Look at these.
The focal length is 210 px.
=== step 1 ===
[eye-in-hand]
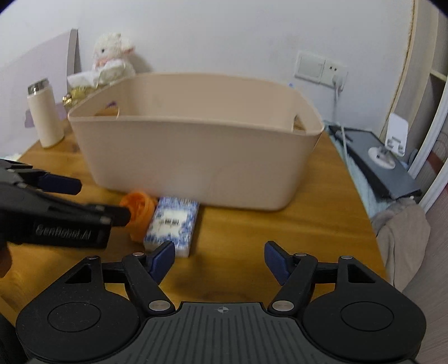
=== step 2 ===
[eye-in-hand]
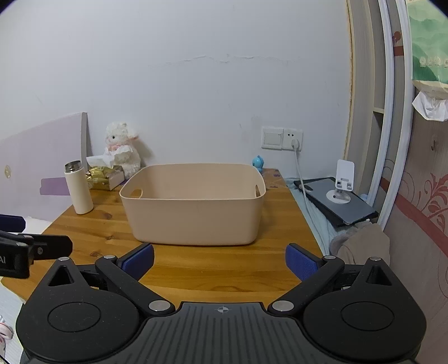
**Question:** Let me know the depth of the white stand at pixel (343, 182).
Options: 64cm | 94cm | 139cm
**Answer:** 64cm

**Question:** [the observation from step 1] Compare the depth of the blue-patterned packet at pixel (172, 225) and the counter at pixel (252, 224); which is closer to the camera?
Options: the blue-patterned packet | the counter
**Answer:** the blue-patterned packet

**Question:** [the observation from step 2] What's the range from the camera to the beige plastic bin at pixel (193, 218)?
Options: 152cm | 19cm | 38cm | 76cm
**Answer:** 38cm

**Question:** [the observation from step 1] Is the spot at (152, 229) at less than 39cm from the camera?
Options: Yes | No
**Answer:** Yes

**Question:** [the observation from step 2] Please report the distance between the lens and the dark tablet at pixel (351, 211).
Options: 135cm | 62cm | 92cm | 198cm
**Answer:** 62cm

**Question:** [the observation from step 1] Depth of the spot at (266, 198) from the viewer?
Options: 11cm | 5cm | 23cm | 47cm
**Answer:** 23cm

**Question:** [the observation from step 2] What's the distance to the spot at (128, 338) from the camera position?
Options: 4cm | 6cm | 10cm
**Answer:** 4cm

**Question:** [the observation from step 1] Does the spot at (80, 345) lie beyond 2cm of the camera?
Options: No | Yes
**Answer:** Yes

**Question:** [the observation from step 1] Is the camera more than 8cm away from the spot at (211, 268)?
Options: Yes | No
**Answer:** Yes

